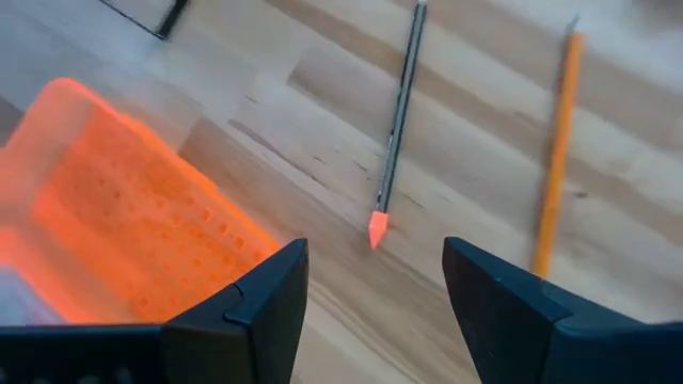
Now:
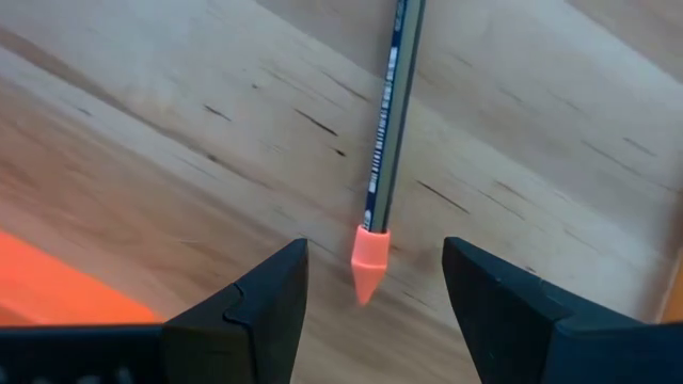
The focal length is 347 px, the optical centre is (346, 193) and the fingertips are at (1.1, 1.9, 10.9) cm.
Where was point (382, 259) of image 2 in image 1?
[383, 226]
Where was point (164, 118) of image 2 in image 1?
[296, 160]
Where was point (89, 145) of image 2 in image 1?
[263, 169]
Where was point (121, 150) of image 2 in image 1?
[276, 172]
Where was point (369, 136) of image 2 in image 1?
[381, 172]
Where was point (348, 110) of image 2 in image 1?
[373, 161]
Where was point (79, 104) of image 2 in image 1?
[262, 152]
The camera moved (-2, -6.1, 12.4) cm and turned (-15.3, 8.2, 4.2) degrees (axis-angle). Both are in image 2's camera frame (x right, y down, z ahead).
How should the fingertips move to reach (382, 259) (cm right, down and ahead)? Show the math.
In image 1: (383, 226)
Lens distortion: small
Without the rotation = (383, 226) rotated by (15.3, -8.2, -4.2) degrees = (332, 132)
Disparity in y = 132 − 259 = -127 px
Pixels from centre = 132 − 193 = -61 px
Depth = (focal length × move down − pixels from centre × move ahead) / disparity = (347 × (-6.1) − (-61) × 12.4) / (-127) = (-2116.7 − (-756.4)) / (-127) = -1360.3 / (-127) = 10.7 cm
Right of the camera = (x − centre x) × depth / focal length = (382 − 346) × 10.7 / 347 = 1.1 cm
Down from the camera = (y − centre y) × depth / focal length = (259 − 193) × 10.7 / 347 = 2.0 cm
Offset = (right, down, depth) − fingertips = (1.1, 2.0, 10.7) − (1.1, 1.9, 10.9) = (0.0, 0.1, -0.2) cm
Between the fingers? yes
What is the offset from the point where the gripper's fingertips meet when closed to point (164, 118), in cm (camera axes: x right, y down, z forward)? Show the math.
In image 1: (296, 160)
Lens distortion: small
Without the rotation = (296, 160) rotated by (15.3, -8.2, -4.2) degrees = (232, 65)
Disparity in x = 232 − 164 = 68 px
Pixels from centre = 232 − 346 = -114 px
Depth = (focal length × move right − pixels from centre × move ahead) / disparity = (347 × (-2) − (-114) × 12.4) / 68 = (-694 − (-1413.6)) / 68 = 719.6 / 68 = 10.6 cm
Right of the camera = (x − centre x) × depth / focal length = (164 − 346) × 10.6 / 347 = -5.6 cm
Down from the camera = (y − centre y) × depth / focal length = (118 − 193) × 10.6 / 347 = -2.3 cm
Offset = (right, down, depth) − fingertips = (-5.6, -2.3, 10.6) − (1.1, 1.9, 10.9) = (-6.7, -4.2, -0.3) cm
Between the fingers? no
